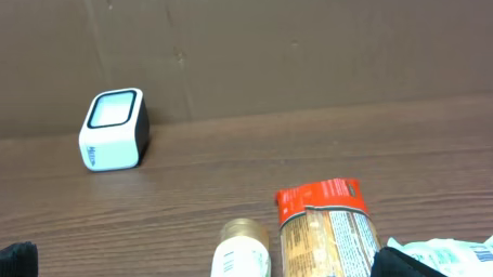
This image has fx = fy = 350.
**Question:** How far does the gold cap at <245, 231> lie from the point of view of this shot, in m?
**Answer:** ~0.30 metres

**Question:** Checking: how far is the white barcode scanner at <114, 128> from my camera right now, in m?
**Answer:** ~0.53 metres

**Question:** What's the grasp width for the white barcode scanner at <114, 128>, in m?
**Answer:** ~0.11 metres

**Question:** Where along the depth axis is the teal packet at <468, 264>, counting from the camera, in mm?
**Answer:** ~254 millimetres

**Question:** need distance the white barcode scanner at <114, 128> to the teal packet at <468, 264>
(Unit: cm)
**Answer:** ~44 centimetres

